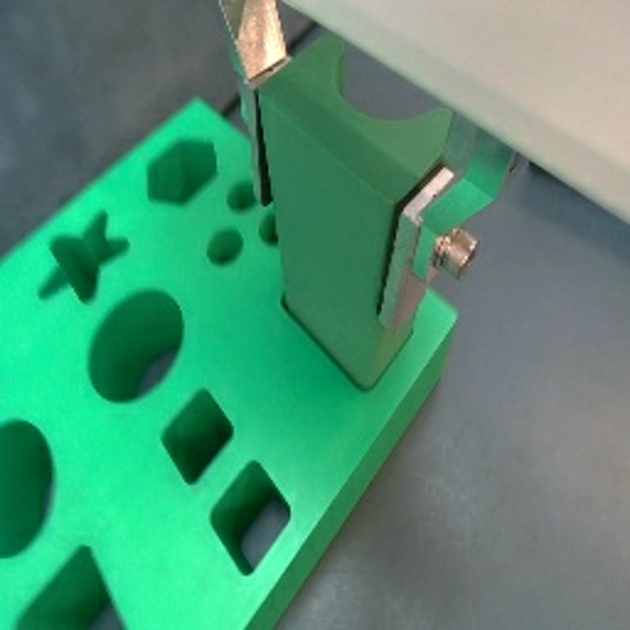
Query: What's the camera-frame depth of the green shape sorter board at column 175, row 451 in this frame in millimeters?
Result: Roughly 192 millimetres.
